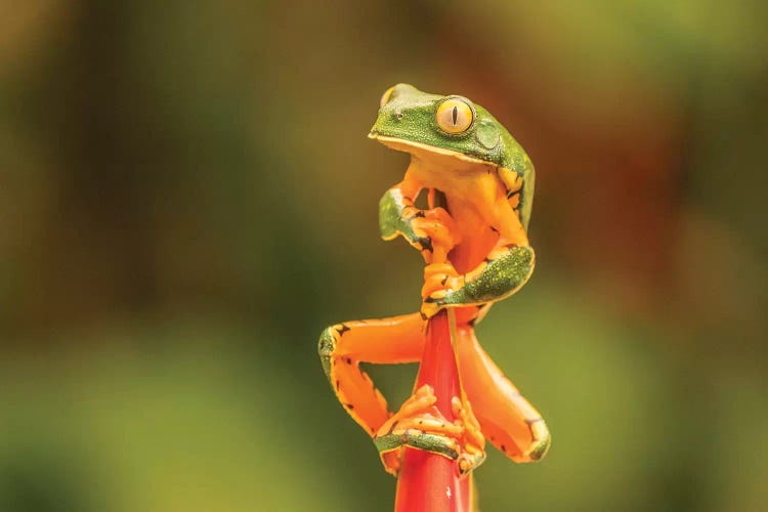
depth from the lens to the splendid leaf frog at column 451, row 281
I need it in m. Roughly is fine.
Close to 0.27 m.
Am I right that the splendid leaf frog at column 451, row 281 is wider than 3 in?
No.
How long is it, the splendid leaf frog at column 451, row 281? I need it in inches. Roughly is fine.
3 in.
